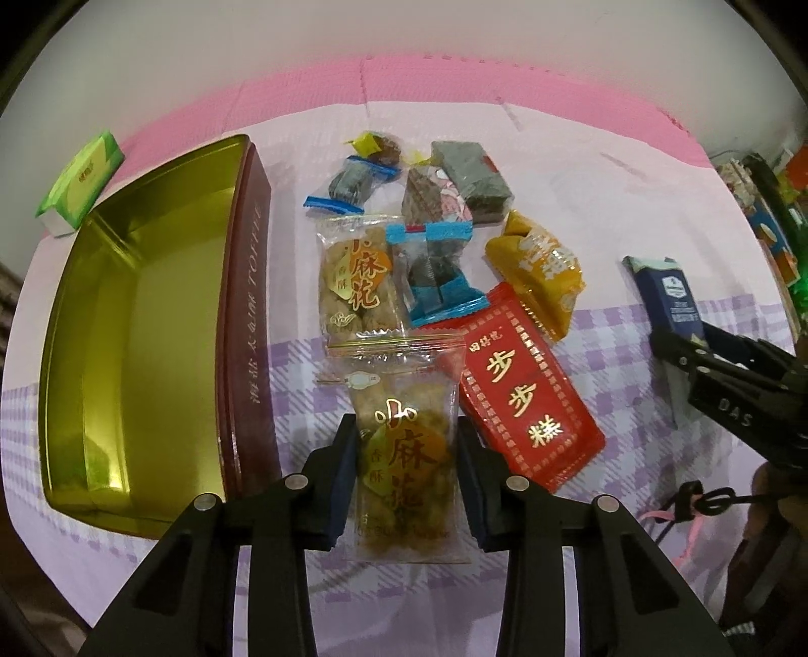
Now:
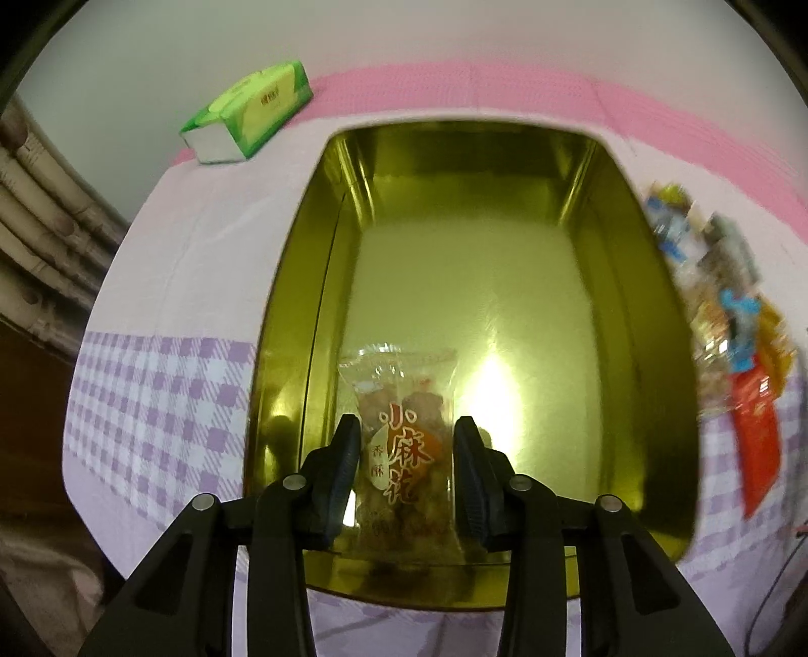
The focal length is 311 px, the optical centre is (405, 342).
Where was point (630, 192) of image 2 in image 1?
[238, 179]
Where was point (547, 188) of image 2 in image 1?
[233, 196]
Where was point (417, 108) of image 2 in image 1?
[179, 151]
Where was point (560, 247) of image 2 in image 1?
[220, 249]
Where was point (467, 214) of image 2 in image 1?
[165, 246]
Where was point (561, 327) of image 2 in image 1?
[201, 322]
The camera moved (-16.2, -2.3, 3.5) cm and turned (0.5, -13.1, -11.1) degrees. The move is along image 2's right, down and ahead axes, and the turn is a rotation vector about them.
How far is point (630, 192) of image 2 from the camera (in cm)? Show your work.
Match in image 1: (238, 179)
Lens distortion: too large to triangulate
Depth by eye ~ 12.0 cm
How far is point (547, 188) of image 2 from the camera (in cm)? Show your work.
Match in image 1: (233, 196)
Lens distortion: too large to triangulate
Depth by eye ~ 18.3 cm
